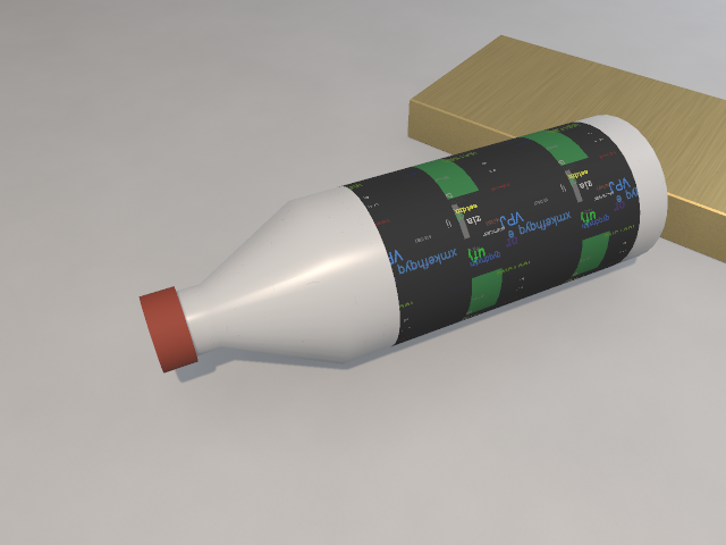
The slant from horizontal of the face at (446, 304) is 87°.
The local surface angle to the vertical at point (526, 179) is 69°.
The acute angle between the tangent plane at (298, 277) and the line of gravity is 46°.
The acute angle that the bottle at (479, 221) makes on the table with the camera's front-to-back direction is 66°.
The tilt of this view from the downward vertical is 46°.
